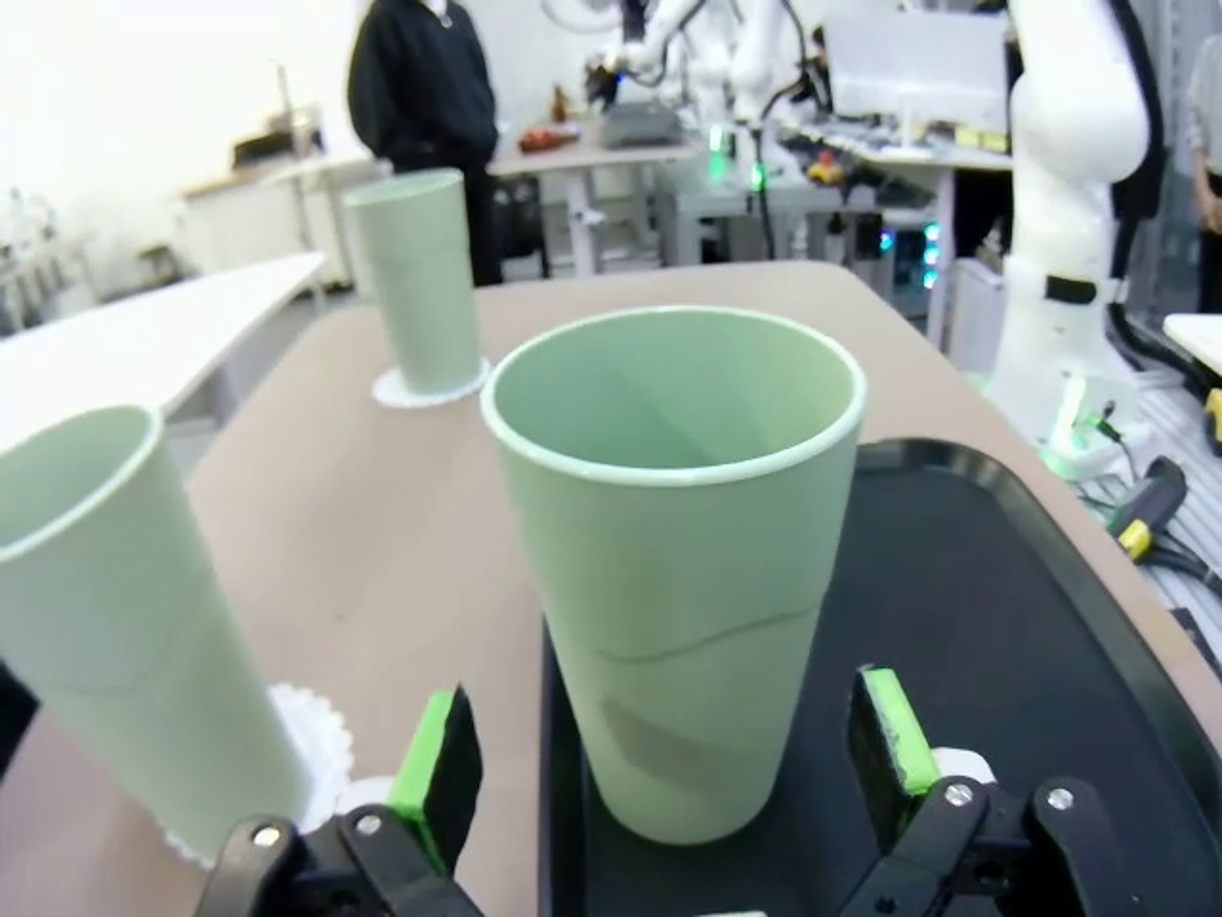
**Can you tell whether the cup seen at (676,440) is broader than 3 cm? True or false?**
true

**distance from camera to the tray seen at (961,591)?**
30.0 cm from the camera.

